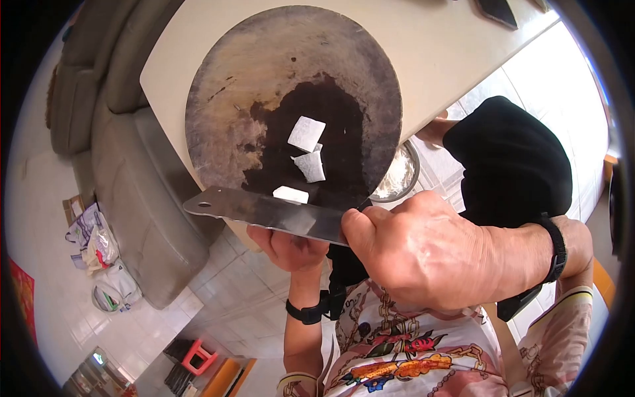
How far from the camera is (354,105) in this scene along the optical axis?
0.189 m

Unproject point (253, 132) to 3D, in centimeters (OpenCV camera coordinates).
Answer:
(-7.8, -9.5, 23.3)

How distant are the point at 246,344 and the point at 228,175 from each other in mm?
1950

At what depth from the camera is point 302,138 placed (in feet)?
0.697

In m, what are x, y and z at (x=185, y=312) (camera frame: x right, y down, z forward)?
(-1.134, 0.900, 1.334)

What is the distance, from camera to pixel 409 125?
213 mm

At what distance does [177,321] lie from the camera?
52.26 inches

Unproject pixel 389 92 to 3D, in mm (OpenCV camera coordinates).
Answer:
(75, -119, 174)

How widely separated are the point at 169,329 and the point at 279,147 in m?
2.177

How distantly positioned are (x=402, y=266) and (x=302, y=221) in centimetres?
15.7

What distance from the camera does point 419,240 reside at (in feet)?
0.344

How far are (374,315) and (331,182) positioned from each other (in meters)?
0.234

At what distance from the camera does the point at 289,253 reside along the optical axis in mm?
208

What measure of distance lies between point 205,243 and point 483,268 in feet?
2.704

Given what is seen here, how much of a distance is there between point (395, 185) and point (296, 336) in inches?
20.75

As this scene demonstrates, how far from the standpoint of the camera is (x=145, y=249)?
0.631m

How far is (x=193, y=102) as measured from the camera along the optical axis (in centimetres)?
24.1

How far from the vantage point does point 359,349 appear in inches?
8.82
